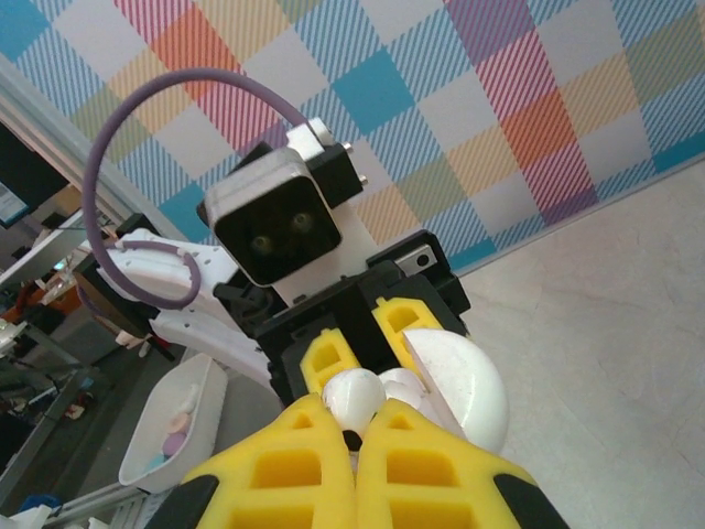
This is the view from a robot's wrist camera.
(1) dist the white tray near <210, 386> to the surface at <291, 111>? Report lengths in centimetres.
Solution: Approximately 67.2 centimetres.
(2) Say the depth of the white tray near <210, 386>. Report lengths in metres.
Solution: About 0.775 metres.
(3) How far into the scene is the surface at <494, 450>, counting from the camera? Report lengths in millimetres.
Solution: About 100 millimetres from the camera.
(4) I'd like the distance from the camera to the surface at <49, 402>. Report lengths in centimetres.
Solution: It's about 307.5 centimetres away.
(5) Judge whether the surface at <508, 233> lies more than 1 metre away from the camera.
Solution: nope
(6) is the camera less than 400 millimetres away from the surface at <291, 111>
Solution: yep
